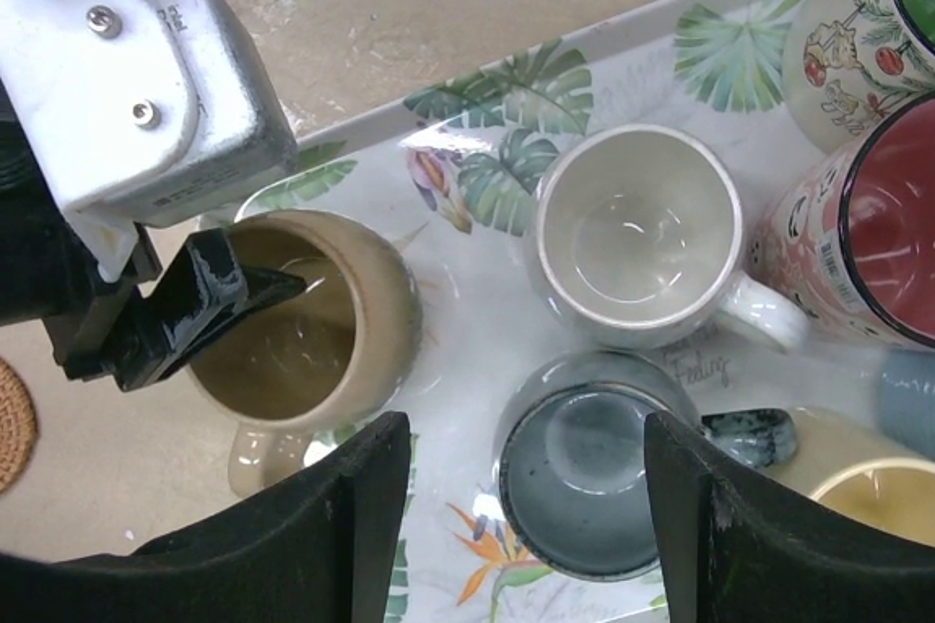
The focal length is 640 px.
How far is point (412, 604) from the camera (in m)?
0.356
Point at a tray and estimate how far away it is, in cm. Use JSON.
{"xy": [439, 168], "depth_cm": 33.7}
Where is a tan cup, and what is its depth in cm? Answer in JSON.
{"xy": [313, 363], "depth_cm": 33.4}
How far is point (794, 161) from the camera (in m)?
0.318
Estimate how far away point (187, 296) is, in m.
0.189
